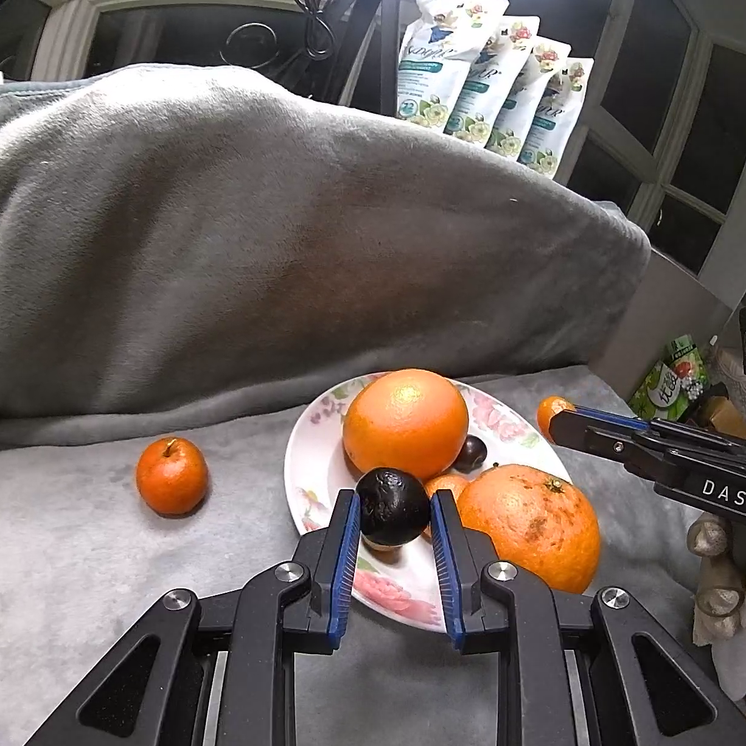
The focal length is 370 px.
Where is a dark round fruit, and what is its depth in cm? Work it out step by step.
Location: (392, 506)
Endpoints: (387, 467), (400, 548)
Span in pixels = √((400 - 387)² + (548 - 467)²) = 82 px
Actual span ≈ 2.8 cm
Distance = focal length · actual span / span in pixels = 370 · 2.8 / 82 = 12.6 cm
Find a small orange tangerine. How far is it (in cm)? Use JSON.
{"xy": [549, 411], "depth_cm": 18.9}
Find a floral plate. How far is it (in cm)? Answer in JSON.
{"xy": [305, 443], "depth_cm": 19.9}
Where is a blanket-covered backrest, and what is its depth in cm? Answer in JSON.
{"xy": [219, 243], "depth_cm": 16.0}
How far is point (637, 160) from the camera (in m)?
1.171
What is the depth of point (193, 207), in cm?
14.5
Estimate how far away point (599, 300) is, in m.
0.366
